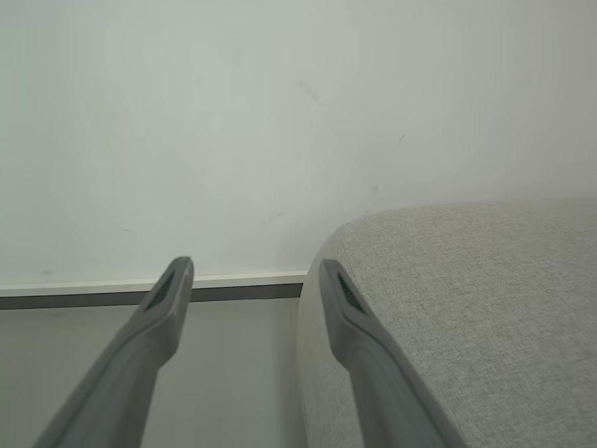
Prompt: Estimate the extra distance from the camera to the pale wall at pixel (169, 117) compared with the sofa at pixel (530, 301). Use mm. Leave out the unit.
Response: 281

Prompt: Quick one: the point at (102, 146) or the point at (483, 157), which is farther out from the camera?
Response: point at (483, 157)

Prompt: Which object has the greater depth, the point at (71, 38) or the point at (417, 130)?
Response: point at (417, 130)

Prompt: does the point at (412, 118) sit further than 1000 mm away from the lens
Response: No

